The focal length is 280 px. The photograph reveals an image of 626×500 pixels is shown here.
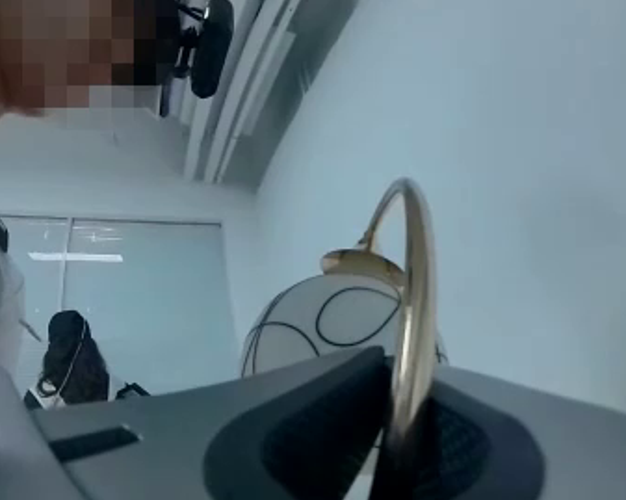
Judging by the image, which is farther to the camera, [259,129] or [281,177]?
[259,129]

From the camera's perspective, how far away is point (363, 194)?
3.377ft

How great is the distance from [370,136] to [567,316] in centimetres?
86.3

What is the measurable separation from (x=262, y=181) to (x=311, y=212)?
0.878m

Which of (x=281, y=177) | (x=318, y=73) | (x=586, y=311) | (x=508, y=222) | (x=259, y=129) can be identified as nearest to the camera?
(x=586, y=311)

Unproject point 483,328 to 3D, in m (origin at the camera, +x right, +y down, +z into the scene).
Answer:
(0.412, 0.208, 0.607)

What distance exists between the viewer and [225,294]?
201.5 cm

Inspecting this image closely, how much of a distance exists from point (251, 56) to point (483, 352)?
167.7 centimetres

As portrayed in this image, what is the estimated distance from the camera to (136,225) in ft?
6.357

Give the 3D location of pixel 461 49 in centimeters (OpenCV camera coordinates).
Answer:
(40.0, -57.5, 59.8)

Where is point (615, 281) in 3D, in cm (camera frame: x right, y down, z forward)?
(55.1, 8.3, 33.5)

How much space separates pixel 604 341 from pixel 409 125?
79.1cm

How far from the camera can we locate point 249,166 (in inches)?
94.49

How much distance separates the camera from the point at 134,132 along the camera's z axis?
211.2cm

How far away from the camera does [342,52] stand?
1.158m

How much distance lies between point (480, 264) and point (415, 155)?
394 mm

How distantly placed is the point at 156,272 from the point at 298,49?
175.2 cm

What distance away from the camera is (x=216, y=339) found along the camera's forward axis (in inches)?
74.76

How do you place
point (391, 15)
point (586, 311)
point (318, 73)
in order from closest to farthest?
point (586, 311) → point (391, 15) → point (318, 73)

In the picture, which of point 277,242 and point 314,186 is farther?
point 277,242

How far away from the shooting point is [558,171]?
1.385 feet

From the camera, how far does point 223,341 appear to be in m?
1.907

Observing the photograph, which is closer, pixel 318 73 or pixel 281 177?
pixel 318 73
